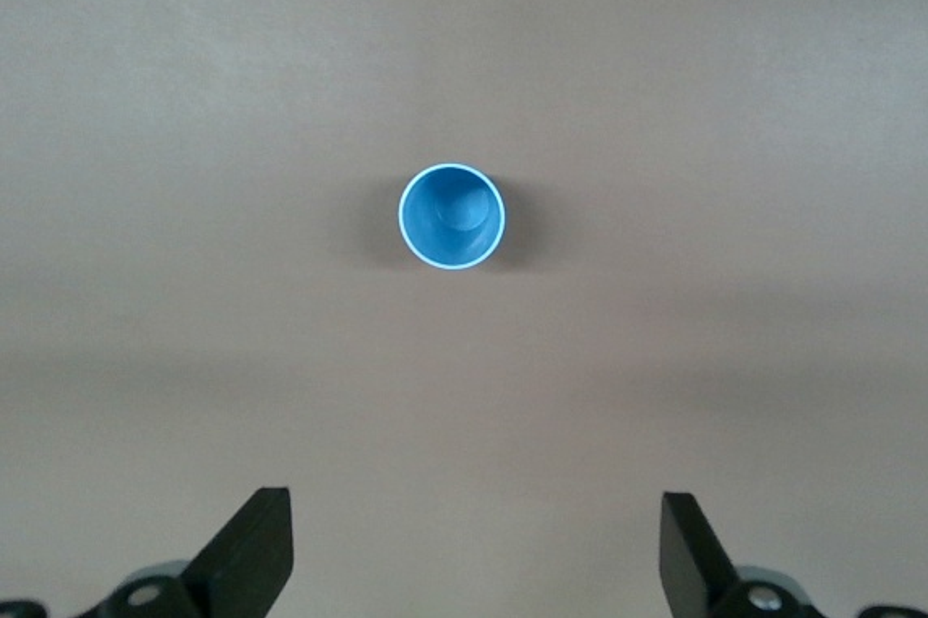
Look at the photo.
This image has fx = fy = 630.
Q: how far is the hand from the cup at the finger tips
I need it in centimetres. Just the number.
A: 41.9
